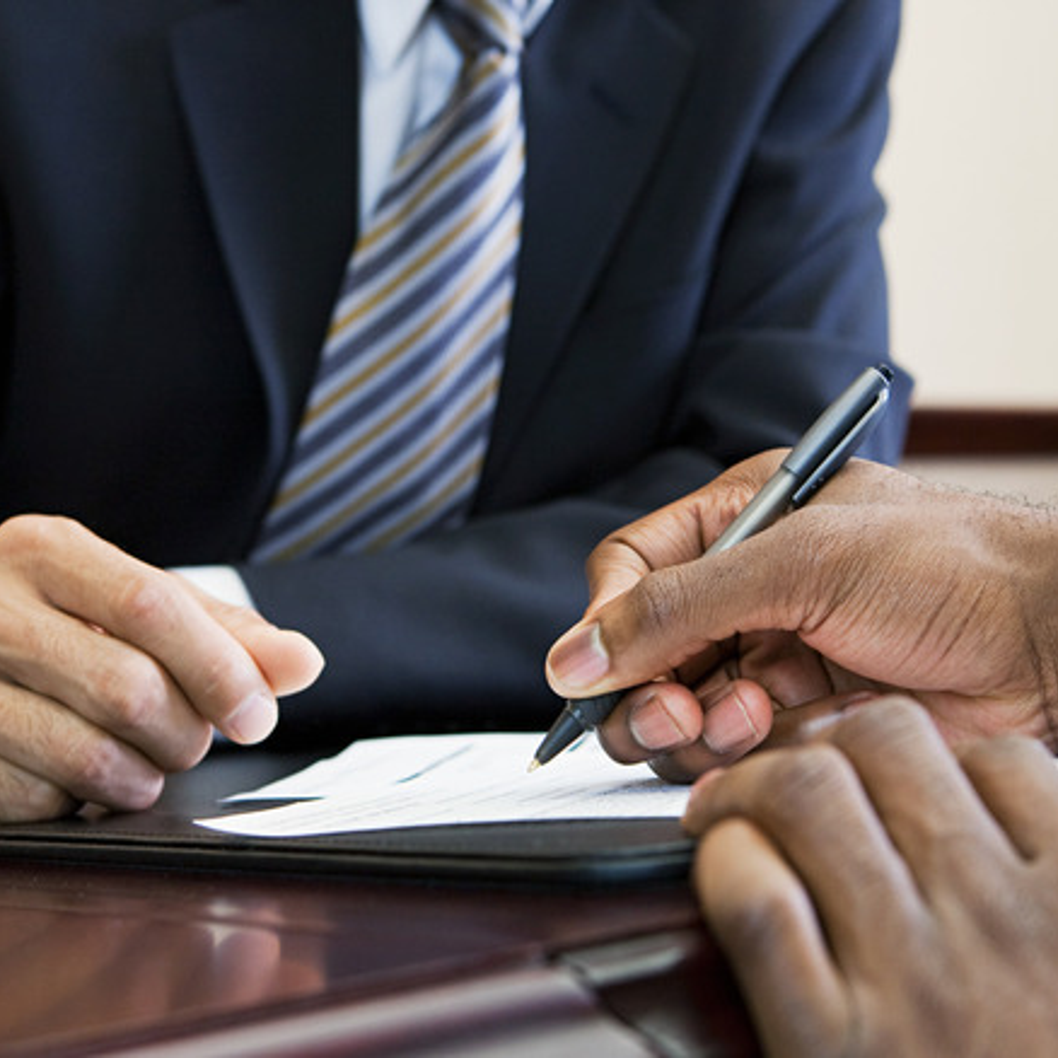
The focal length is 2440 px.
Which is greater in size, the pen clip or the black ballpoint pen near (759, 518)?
the black ballpoint pen
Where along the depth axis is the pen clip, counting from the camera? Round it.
0.61 meters
